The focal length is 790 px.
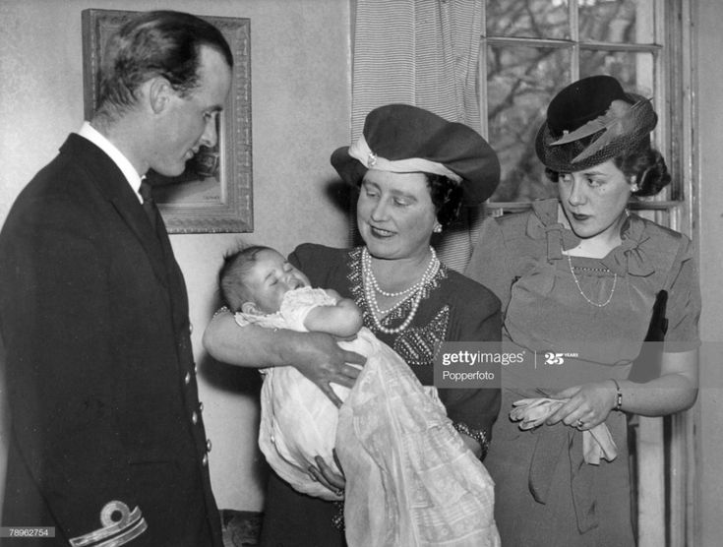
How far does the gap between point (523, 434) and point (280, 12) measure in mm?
1517

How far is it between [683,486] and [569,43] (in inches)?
65.2

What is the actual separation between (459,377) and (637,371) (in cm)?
53

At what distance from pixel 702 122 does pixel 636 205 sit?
1.27 ft

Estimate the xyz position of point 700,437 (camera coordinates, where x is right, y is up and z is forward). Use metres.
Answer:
(1.24, -0.60, 2.88)

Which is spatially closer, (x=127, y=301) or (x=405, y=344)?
(x=127, y=301)

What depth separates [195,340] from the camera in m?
2.49

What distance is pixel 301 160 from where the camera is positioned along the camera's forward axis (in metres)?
2.55

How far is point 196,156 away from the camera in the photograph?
2459 millimetres

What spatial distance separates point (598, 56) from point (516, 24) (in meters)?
0.35

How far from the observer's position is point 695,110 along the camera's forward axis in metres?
2.85

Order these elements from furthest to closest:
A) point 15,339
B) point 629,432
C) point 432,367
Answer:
1. point 629,432
2. point 432,367
3. point 15,339

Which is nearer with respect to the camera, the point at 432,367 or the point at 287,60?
the point at 432,367

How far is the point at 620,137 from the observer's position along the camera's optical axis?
1765mm

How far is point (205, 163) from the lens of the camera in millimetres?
2449

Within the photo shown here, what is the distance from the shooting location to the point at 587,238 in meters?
1.85

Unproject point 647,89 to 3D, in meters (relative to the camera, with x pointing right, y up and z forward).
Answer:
(1.05, 0.68, 2.89)

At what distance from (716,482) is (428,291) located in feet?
5.91

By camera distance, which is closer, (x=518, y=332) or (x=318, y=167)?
(x=518, y=332)

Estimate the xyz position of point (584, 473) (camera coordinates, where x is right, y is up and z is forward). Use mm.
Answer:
(513, -459, 1808)

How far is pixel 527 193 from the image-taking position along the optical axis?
2.77 meters

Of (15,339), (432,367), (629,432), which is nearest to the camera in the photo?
(15,339)

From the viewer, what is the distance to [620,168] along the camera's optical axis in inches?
70.2
